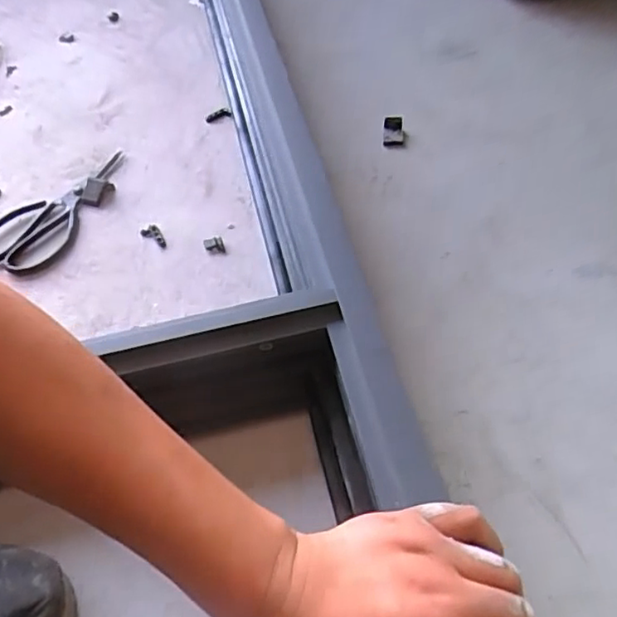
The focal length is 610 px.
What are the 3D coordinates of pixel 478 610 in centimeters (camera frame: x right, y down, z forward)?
(7.5, 13.3, 26.8)

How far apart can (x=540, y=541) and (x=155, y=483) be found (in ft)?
0.846

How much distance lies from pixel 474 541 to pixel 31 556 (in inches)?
10.66

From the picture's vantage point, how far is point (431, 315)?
50.5 centimetres

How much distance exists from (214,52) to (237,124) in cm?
15.9

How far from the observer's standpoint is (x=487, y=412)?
446mm

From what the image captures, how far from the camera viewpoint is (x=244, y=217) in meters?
0.588

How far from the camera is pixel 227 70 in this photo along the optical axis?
0.741m

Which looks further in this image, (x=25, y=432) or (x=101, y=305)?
(x=101, y=305)

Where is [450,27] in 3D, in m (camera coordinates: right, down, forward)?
(0.177, -0.349, 0.756)

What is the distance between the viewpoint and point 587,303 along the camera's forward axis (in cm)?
49.8

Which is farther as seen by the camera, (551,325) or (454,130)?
(454,130)

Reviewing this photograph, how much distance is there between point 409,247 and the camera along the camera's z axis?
1.784 feet

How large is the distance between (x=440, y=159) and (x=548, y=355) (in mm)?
244

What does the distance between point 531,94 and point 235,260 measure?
0.380 meters

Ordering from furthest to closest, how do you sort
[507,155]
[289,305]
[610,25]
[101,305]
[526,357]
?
[610,25] > [507,155] > [101,305] > [526,357] > [289,305]

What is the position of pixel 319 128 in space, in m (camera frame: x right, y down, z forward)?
(0.013, -0.202, 0.685)

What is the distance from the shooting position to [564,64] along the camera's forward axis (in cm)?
70.1

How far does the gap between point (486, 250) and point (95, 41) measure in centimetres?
64.0

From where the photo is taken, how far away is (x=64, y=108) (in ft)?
2.413

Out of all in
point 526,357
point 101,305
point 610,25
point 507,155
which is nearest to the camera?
point 526,357

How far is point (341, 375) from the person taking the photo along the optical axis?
16.25 inches

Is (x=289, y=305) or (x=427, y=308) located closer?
(x=289, y=305)
